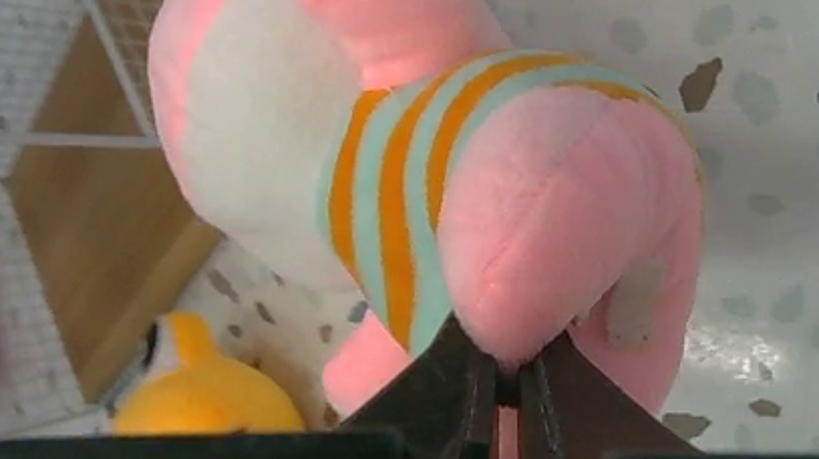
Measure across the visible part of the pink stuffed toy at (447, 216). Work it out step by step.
Actual size: about 13.6 cm
Edges: (162, 13), (673, 378)
Size in pixels = sqrt((673 - 162)^2 + (378 - 13)^2) = 628 px
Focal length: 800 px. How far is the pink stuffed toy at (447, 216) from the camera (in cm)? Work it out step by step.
Depth = focal length * actual size / size in pixels = 800 * 13.6 / 628 = 17.3 cm
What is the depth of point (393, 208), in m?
0.15
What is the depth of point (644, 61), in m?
0.28
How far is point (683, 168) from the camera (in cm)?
13.2
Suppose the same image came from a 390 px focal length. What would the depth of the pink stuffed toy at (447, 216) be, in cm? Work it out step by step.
Depth = focal length * actual size / size in pixels = 390 * 13.6 / 628 = 8.4 cm
